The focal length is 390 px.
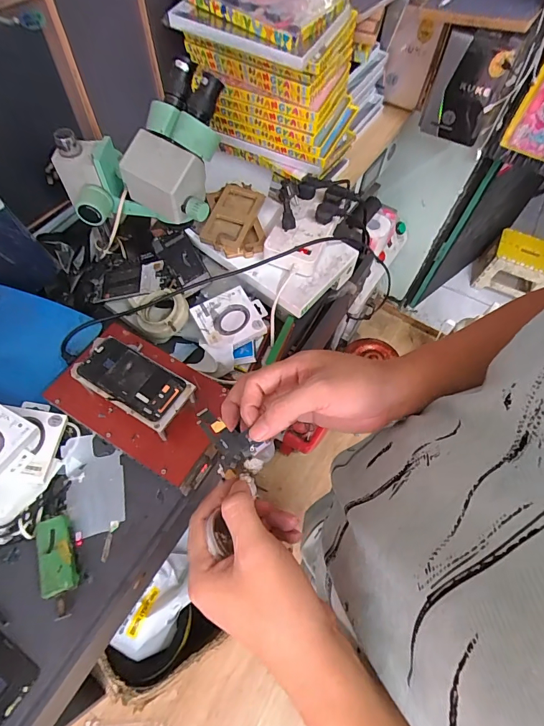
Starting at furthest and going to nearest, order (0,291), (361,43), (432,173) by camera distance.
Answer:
(432,173)
(361,43)
(0,291)

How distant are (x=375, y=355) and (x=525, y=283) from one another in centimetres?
96.1

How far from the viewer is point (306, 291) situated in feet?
2.331

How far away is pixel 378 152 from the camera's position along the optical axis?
1.049 m

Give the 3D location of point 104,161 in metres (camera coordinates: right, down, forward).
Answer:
(-0.282, -0.339, 0.655)

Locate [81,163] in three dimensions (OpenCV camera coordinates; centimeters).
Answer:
(-30.6, -32.0, 62.4)

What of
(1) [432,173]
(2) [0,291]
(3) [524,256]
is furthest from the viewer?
(3) [524,256]

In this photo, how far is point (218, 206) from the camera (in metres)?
0.769

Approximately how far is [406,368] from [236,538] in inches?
7.63

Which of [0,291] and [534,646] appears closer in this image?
[534,646]

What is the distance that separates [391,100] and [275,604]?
122.3cm

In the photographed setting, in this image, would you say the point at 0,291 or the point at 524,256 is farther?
the point at 524,256

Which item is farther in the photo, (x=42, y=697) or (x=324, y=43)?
(x=324, y=43)

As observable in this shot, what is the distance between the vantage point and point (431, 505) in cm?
23.7

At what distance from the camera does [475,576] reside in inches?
7.14

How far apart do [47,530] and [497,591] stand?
57.0 centimetres

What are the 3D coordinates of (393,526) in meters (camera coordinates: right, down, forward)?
(0.079, 0.106, 0.253)

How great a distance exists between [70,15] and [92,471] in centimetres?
94.6

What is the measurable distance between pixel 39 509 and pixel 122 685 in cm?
56.5

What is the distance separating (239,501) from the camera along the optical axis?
27.9 centimetres

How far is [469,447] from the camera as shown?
0.795 ft

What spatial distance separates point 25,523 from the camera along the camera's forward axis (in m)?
0.545

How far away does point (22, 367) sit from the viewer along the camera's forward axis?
24.93 inches
